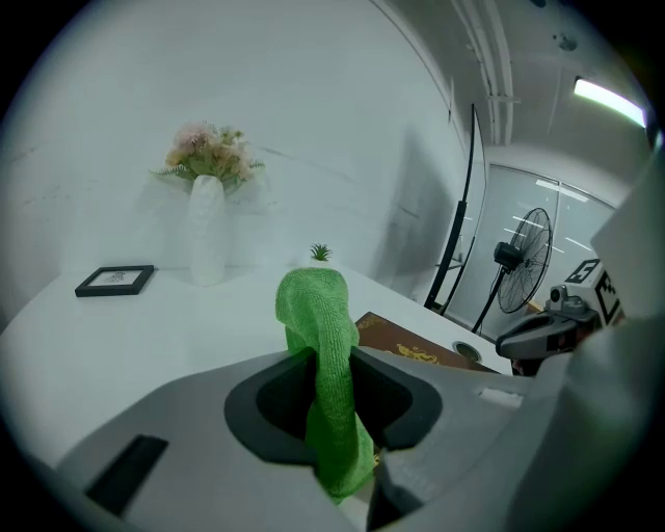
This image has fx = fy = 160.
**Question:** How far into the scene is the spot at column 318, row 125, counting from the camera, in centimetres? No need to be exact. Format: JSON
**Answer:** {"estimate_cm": 37}

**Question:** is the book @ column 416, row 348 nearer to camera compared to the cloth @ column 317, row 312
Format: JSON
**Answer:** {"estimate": false}

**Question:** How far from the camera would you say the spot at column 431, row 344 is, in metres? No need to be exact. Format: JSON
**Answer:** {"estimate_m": 0.17}

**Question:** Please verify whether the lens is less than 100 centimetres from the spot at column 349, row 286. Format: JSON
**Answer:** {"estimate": true}

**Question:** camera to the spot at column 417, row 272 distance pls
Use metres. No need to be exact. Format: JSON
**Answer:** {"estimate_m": 1.28}

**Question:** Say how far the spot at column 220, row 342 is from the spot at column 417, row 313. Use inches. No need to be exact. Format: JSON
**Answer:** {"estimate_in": 16}

